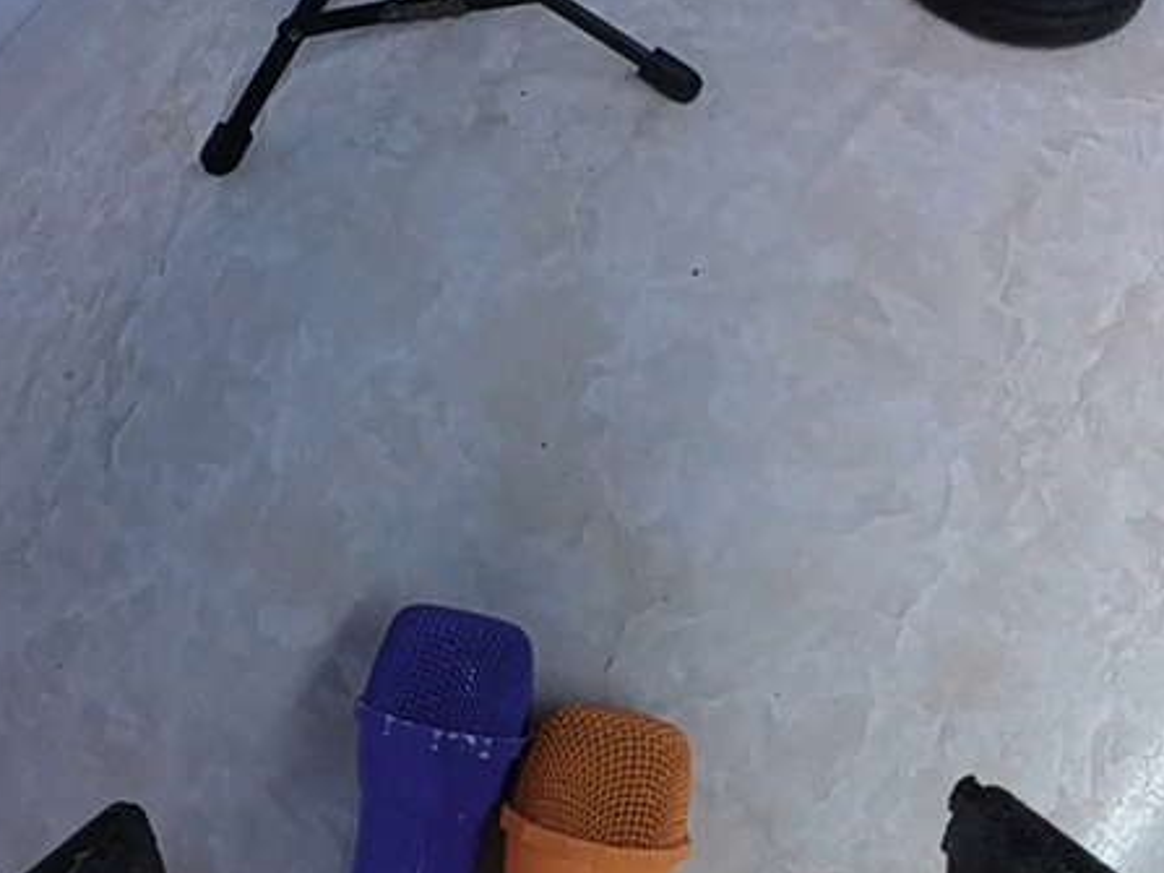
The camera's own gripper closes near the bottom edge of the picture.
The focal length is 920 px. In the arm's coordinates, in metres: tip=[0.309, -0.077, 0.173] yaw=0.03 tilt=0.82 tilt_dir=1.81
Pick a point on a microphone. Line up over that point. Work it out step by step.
Microphone: pixel (597, 816)
Spot straight below the gripper: (670, 779)
Error right in the image ~ -0.017 m
Error up in the image ~ -0.008 m
Image right, in the arm's axes = (cos(yaw), sin(yaw)) = (cos(0.03), sin(0.03)) = (1.000, 0.030)
Image up, in the arm's axes = (-sin(yaw), cos(yaw)) = (-0.030, 1.000)
Move = error right * image right + error up * image up = -0.017 * (1.000, 0.030) + (-0.008) * (-0.030, 1.000) = (-0.017, -0.009) m
Target = tip + move = (0.309, -0.077) + (-0.017, -0.009) = (0.292, -0.086) m
Distance to move = sqrt((-0.017)**2 + (-0.009)**2) = 0.019 m
Already lined up (within 0.02 m)? 0.019 < 0.02, so yes
